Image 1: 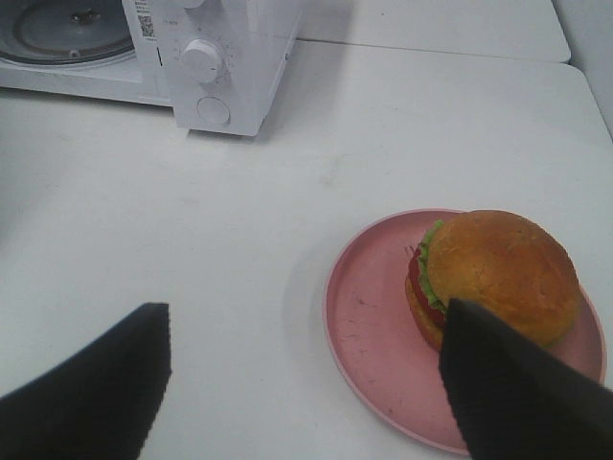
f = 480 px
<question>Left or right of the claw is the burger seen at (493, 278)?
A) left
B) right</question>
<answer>B</answer>
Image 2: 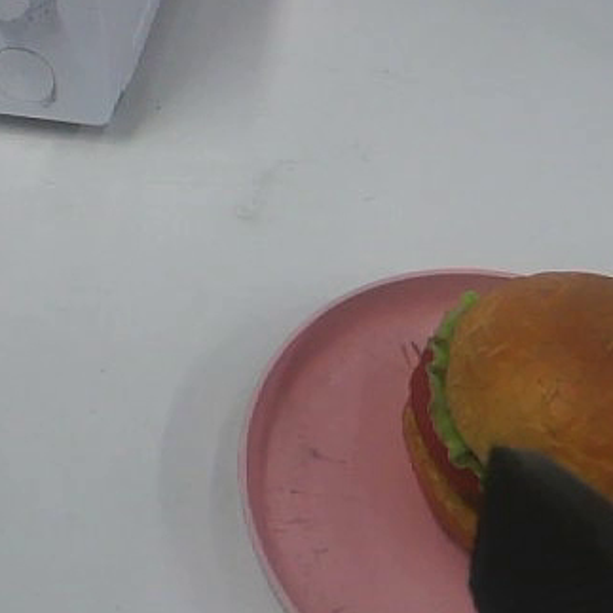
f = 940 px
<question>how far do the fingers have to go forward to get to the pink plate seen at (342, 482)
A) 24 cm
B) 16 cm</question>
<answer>A</answer>
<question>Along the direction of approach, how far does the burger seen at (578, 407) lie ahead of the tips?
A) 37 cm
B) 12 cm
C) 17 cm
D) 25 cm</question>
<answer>C</answer>
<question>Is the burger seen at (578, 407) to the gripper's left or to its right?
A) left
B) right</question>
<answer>B</answer>
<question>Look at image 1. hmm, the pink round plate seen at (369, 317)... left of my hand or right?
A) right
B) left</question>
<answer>A</answer>
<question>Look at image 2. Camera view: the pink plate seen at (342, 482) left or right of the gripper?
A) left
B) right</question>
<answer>B</answer>
